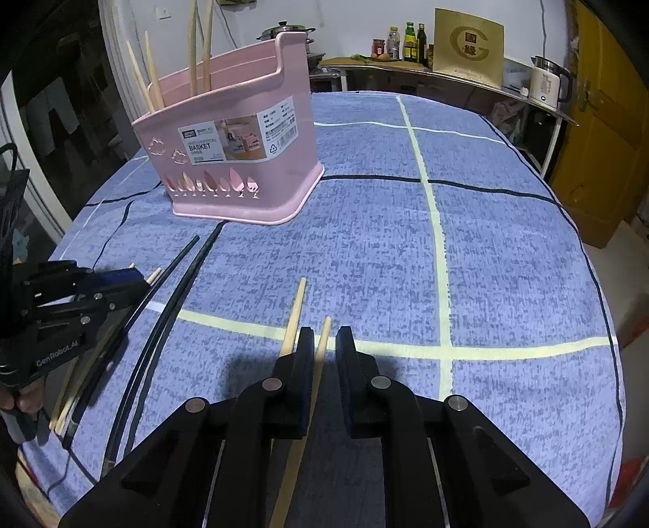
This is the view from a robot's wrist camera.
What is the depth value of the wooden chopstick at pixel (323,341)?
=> I'd say 12.7 cm.
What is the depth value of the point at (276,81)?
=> I'd say 11.8 cm.
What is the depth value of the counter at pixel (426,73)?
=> I'd say 67.6 cm.
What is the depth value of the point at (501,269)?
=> I'd say 13.7 cm.
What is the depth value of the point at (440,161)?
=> I'd say 22.6 cm.
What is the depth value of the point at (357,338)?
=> I'd say 12.6 cm.
